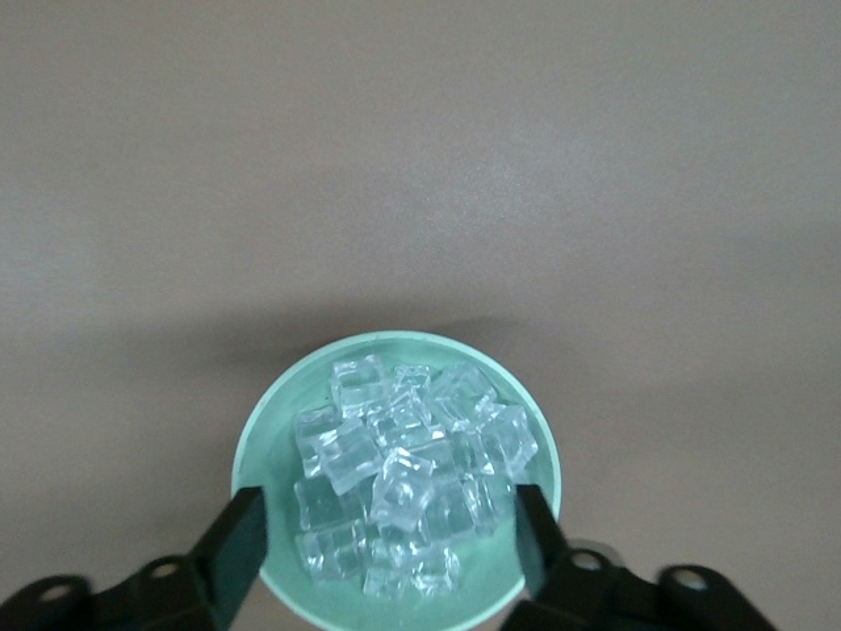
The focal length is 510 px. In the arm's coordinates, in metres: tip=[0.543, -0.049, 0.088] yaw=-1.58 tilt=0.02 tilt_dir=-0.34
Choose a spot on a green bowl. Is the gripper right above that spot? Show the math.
Green bowl: pixel (492, 575)
Going straight down, the gripper lands at: (396, 438)
Error right in the picture ≈ 0.042 m
Error up in the picture ≈ -0.058 m
Picture right, in the arm's axes = (cos(yaw), sin(yaw)) = (cos(-1.58), sin(-1.58)) = (-0.009, -1.000)
Picture up, in the arm's axes = (-sin(yaw), cos(yaw)) = (1.000, -0.009)
Move = error right × picture right + error up × picture up = 0.042 × (-0.009, -1.000) + (-0.058) × (1.000, -0.009) = (-0.058, -0.041) m
Target = tip + move = (0.543, -0.049) + (-0.058, -0.041) = (0.485, -0.090) m
Length of the move = √((-0.058)² + (-0.041)²) = 0.071 m
Lined up (within 0.02 m)? 0.071 ≥ 0.02, so no
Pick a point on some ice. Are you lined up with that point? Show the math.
Ice: pixel (348, 454)
Going straight down, the gripper lands at: (396, 438)
Error right in the picture ≈ -0.021 m
Error up in the picture ≈ -0.006 m
Picture right, in the arm's axes = (cos(yaw), sin(yaw)) = (cos(-1.58), sin(-1.58)) = (-0.009, -1.000)
Picture up, in the arm's axes = (-sin(yaw), cos(yaw)) = (1.000, -0.009)
Move = error right × picture right + error up × picture up = -0.021 × (-0.009, -1.000) + (-0.006) × (1.000, -0.009) = (-0.006, 0.021) m
Target = tip + move = (0.543, -0.049) + (-0.006, 0.021) = (0.537, -0.028) m
Length of the move = √((-0.006)² + 0.021²) = 0.022 m
Lined up (within 0.02 m)? 0.022 ≥ 0.02, so no
